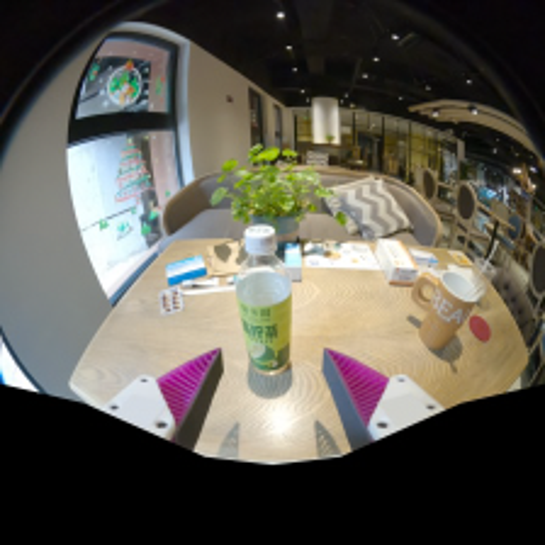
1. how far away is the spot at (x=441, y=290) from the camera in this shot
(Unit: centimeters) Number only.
25.9
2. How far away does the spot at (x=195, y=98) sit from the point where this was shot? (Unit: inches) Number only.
53.4
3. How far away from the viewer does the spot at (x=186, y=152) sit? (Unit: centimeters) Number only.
151.4
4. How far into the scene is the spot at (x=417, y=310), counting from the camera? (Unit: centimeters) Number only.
38.4
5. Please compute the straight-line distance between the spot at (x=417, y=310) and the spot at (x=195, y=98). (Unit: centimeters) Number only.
221.3
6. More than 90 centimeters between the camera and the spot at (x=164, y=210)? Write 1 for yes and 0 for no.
1
